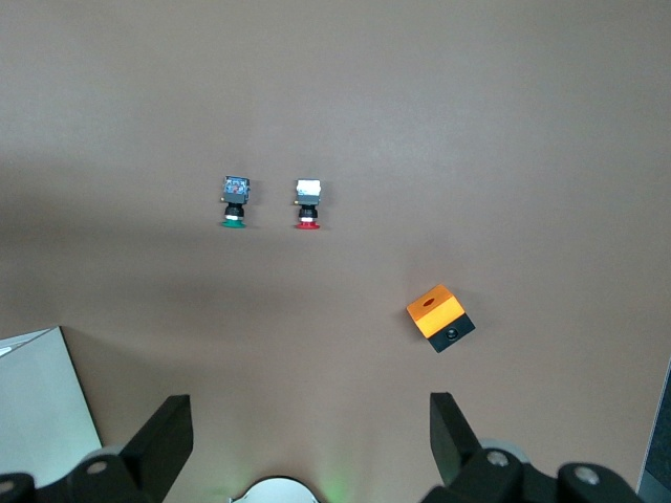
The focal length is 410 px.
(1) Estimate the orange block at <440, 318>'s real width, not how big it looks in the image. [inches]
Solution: 2.9 inches
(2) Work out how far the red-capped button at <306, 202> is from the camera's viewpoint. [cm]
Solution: 62.9 centimeters
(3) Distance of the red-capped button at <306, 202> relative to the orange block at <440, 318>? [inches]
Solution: 10.7 inches
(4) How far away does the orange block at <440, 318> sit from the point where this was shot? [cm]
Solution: 61.8 centimeters
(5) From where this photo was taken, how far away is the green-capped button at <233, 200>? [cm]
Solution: 62.2 centimeters
